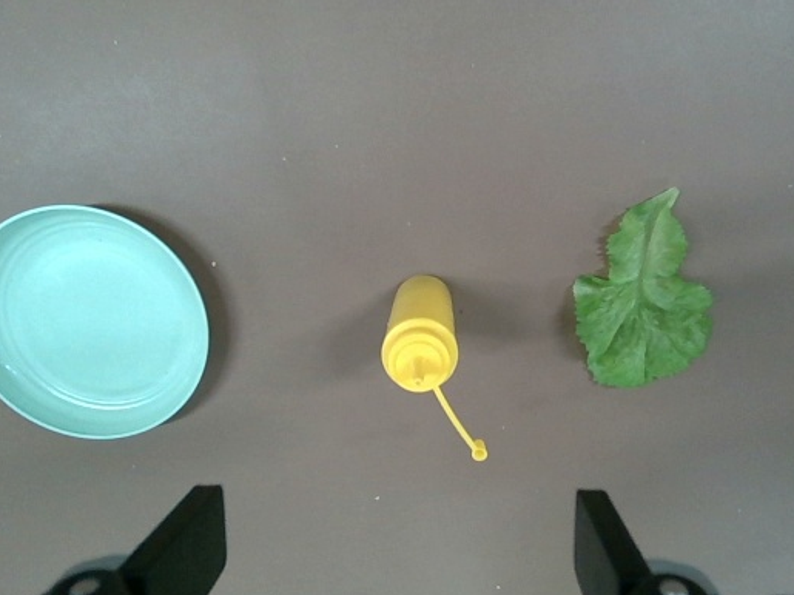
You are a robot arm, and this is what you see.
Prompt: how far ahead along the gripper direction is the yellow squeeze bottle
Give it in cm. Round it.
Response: Approximately 19 cm.

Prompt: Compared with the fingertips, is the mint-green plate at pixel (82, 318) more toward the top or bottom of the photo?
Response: Top.

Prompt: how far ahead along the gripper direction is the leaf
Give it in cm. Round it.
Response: Approximately 34 cm.

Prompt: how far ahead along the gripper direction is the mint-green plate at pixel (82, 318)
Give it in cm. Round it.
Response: Approximately 34 cm.

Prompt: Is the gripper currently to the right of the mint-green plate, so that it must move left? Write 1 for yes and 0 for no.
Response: 1

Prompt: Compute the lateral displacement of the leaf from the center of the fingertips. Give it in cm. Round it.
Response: 18 cm right.

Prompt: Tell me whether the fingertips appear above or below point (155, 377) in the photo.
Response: Below.

